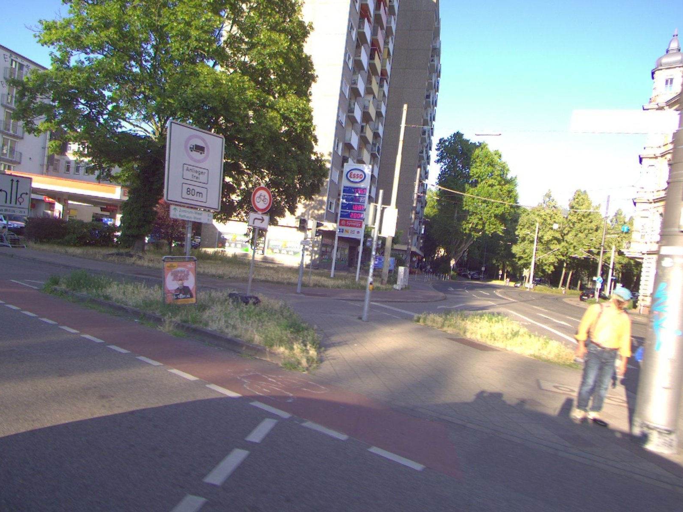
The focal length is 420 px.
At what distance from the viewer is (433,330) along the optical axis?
449 inches

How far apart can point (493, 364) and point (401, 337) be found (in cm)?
220

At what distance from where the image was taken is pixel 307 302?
15432 millimetres

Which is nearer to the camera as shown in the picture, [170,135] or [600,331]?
[600,331]

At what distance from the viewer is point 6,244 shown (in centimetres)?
2135

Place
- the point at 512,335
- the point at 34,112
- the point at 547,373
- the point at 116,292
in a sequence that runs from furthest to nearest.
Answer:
the point at 34,112, the point at 512,335, the point at 116,292, the point at 547,373

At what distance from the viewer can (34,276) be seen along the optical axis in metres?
12.5

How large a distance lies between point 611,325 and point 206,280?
15.6 metres

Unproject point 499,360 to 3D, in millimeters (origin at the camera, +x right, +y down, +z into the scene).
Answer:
(3232, 2052, 8484)

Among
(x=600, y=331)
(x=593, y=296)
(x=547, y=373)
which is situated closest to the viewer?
(x=600, y=331)

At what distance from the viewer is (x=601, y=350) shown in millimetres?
5066

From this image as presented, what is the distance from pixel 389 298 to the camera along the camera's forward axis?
20421mm

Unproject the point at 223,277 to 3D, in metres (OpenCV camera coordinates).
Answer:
(-5.26, 0.95, 18.96)

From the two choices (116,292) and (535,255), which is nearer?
(116,292)

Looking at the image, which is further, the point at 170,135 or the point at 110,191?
the point at 110,191

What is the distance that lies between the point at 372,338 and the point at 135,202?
52.9 ft

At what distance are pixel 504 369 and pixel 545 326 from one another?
9.93 meters

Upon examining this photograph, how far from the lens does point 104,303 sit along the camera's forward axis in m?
8.80

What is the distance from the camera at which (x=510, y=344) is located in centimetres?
992

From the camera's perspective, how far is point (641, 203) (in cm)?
3591

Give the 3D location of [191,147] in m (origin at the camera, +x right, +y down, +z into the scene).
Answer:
(-3.81, -2.65, 10.90)

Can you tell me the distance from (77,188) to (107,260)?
16788 mm

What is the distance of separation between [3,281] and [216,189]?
6250 millimetres
